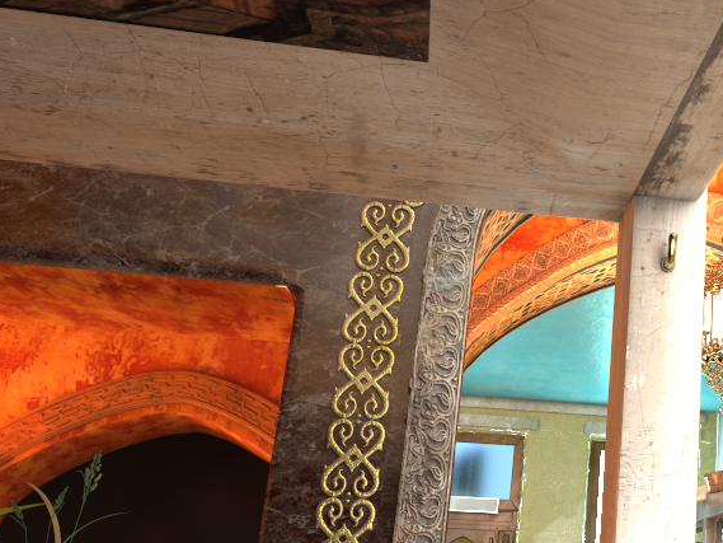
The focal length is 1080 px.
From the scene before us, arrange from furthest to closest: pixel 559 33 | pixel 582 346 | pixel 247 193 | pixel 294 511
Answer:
pixel 582 346 → pixel 247 193 → pixel 294 511 → pixel 559 33

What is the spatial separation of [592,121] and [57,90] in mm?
1303

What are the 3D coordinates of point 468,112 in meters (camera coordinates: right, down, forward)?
(0.26, -0.40, 2.80)

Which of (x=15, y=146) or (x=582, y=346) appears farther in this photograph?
(x=582, y=346)

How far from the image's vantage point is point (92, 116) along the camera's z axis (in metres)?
3.02

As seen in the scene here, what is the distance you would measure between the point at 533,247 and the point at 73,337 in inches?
131

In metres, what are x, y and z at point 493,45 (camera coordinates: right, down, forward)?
(0.29, -0.51, 2.47)

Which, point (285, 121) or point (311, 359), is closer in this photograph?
point (285, 121)

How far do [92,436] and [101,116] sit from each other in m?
5.81

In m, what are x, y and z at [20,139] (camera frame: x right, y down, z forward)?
(-0.86, -0.35, 3.23)

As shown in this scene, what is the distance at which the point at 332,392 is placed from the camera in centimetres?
506

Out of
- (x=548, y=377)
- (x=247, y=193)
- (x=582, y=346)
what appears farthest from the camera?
(x=548, y=377)

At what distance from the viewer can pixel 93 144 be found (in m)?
3.19

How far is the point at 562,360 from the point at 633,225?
10.7 m

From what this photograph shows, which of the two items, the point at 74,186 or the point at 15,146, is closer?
the point at 15,146

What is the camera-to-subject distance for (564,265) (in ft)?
27.7

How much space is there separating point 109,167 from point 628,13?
1.71m

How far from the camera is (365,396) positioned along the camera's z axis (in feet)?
16.6

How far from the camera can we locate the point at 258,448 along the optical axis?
823cm

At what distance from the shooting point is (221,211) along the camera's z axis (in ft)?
17.5

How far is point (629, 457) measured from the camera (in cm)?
281

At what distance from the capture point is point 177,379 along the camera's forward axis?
8376mm

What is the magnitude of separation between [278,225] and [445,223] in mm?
759
